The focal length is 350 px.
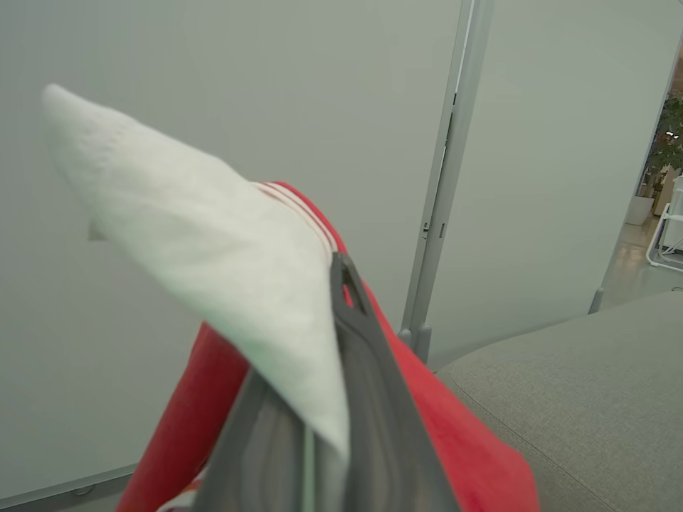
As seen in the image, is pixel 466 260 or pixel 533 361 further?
pixel 466 260

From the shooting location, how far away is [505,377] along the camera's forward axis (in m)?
0.52

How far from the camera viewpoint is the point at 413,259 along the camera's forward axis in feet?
2.59

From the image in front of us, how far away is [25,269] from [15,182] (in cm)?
11.2

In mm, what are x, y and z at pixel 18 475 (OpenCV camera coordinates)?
(-493, 340, 475)

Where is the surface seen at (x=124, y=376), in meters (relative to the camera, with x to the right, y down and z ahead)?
(-0.339, 0.190, 0.517)

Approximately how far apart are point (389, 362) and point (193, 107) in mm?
481

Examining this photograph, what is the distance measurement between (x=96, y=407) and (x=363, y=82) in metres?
0.68

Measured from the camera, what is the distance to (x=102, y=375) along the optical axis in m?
0.50

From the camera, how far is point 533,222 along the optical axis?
99.2cm

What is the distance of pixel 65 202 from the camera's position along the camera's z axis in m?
0.40

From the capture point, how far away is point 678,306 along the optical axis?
2.954 feet

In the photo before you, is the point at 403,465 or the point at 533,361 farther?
the point at 533,361

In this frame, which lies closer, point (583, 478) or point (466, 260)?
point (583, 478)

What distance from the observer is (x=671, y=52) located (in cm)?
110.3

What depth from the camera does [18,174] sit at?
1.196 ft

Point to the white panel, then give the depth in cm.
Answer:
(276, 85), 49.5 cm

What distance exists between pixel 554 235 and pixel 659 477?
0.82 metres
